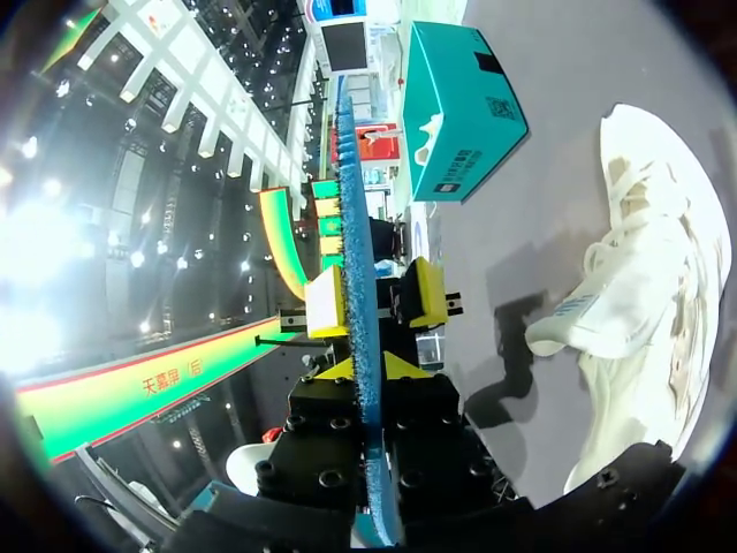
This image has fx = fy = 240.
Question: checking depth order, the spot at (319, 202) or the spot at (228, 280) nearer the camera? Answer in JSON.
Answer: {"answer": "spot at (228, 280)"}

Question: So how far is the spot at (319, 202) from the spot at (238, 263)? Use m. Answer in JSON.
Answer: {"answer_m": 3.51}

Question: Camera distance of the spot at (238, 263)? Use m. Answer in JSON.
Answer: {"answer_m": 6.34}

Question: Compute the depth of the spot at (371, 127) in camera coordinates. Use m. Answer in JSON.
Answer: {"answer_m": 7.02}

